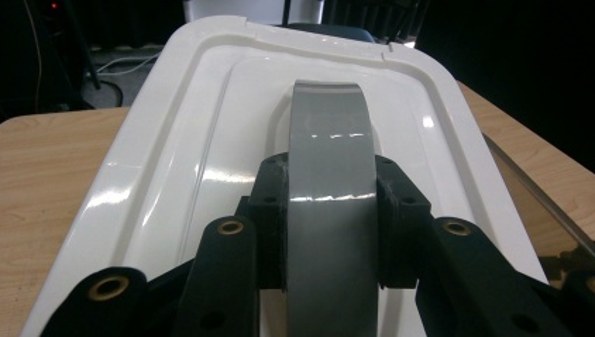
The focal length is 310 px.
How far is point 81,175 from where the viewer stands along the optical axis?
0.352m

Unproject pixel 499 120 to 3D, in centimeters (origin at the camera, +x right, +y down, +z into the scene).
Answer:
(36.6, -8.7, 54.9)

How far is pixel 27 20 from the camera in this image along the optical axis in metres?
1.006

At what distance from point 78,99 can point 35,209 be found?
1.344 meters

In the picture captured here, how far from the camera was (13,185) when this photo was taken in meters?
0.332

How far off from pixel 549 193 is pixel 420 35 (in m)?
1.495

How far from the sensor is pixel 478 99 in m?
0.599

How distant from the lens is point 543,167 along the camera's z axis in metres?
0.459

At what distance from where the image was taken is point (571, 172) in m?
0.456

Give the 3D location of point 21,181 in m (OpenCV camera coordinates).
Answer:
(-0.309, 0.014, 0.337)

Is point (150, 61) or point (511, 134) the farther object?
point (150, 61)

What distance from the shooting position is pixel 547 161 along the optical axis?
18.50 inches

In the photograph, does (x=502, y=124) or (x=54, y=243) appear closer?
(x=54, y=243)

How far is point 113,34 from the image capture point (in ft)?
5.976

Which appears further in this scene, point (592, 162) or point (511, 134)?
point (592, 162)

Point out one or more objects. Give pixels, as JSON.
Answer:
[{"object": "grey handle", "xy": [330, 141]}, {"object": "lid", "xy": [203, 141]}]

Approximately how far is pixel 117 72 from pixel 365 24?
5.193 feet

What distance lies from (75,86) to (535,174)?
1.686m
